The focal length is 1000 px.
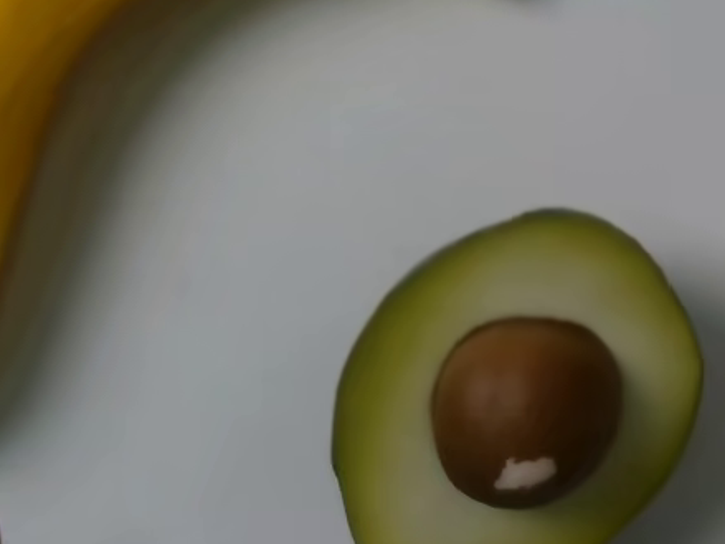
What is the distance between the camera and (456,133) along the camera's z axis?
0.227 m

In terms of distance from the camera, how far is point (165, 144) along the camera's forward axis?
244mm

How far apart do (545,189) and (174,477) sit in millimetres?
118

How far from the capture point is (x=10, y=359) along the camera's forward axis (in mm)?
262

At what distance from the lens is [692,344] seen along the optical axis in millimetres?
190

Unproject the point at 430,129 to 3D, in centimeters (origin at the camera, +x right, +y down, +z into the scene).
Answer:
(1.5, -3.2, 22.8)

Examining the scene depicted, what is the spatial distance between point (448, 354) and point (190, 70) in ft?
0.320

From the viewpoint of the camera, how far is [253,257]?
24.2cm

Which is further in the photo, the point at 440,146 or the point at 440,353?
the point at 440,146

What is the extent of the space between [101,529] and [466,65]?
15.0 centimetres

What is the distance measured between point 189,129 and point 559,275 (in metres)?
0.100

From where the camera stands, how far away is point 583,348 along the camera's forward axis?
0.611 ft

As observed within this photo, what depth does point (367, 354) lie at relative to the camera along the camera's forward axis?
0.199 m

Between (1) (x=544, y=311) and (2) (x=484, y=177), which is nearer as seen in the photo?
(1) (x=544, y=311)

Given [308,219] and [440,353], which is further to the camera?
[308,219]

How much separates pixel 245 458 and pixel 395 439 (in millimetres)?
65

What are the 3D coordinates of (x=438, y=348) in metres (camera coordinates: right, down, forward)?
(0.015, 0.015, 0.193)

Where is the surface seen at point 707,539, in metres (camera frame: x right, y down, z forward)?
(0.076, 0.059, 0.224)

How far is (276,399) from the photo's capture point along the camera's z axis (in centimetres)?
24.5

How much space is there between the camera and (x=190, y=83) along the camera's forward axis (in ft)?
0.787

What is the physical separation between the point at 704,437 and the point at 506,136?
7.9 centimetres
